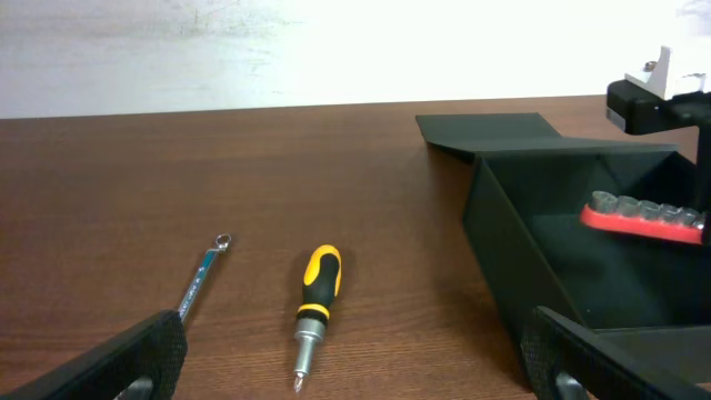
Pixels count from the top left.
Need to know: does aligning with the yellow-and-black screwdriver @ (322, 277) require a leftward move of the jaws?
Yes
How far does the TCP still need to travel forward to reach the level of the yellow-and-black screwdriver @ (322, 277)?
Estimated 6.3 in.
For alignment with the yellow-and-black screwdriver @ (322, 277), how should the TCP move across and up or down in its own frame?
Go 1.0 in to the left and 4.3 in down.
